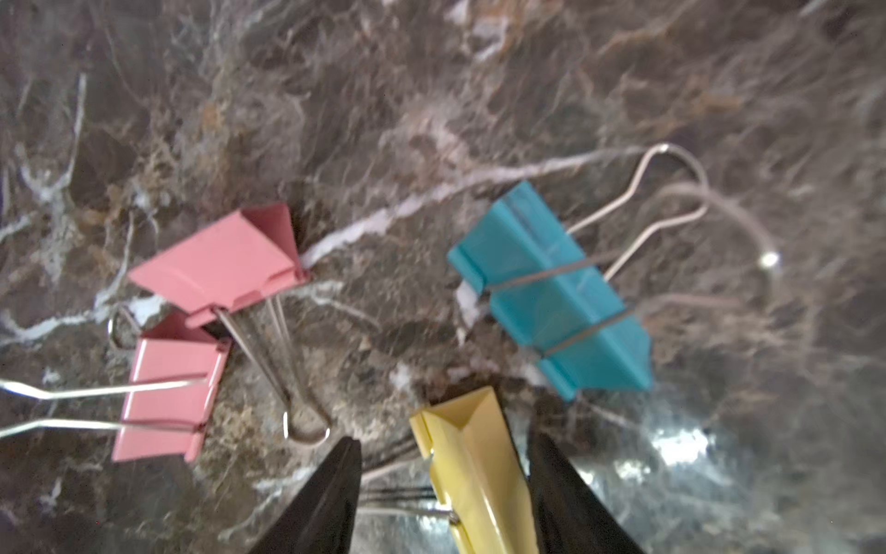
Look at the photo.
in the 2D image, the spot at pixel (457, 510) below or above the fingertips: below
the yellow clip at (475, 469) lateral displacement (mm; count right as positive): 9
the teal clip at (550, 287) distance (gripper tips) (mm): 60
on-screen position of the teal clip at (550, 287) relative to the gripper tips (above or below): above
